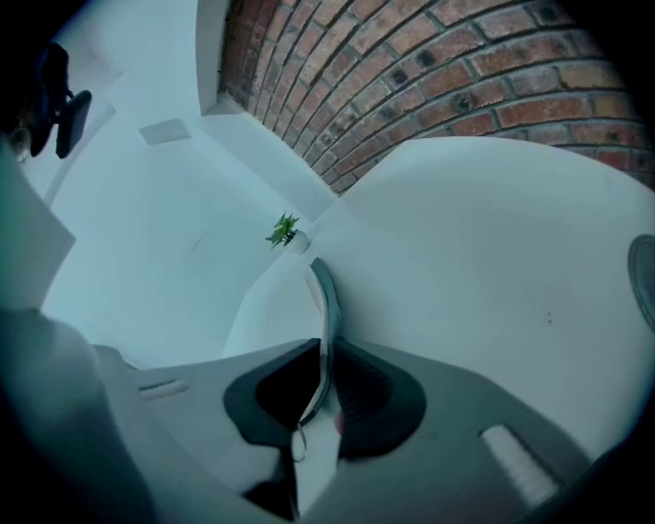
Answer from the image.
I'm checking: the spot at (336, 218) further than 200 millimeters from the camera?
yep

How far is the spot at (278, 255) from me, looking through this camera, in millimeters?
approximately 755 millimeters

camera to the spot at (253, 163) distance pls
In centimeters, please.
approximately 55 centimeters

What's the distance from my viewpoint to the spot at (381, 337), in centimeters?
approximately 12 centimeters

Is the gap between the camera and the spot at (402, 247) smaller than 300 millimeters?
yep

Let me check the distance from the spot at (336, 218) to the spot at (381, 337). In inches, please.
approximately 11 inches

